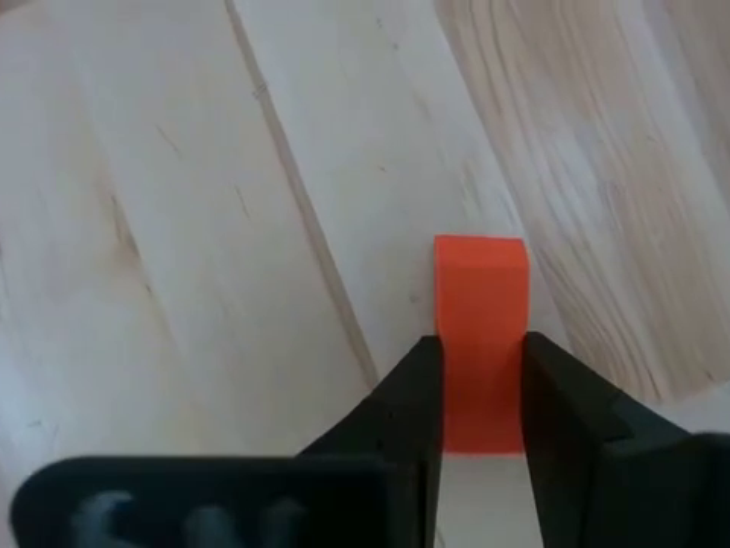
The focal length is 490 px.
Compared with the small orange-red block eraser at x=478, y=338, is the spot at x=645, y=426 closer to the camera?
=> yes
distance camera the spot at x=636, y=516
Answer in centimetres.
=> ~5.2 cm
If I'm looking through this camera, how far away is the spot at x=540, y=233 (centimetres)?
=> ~10.3 cm
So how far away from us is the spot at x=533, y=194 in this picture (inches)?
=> ~4.1 in
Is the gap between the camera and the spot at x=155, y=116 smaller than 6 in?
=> yes
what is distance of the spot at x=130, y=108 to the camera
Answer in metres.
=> ~0.117 m
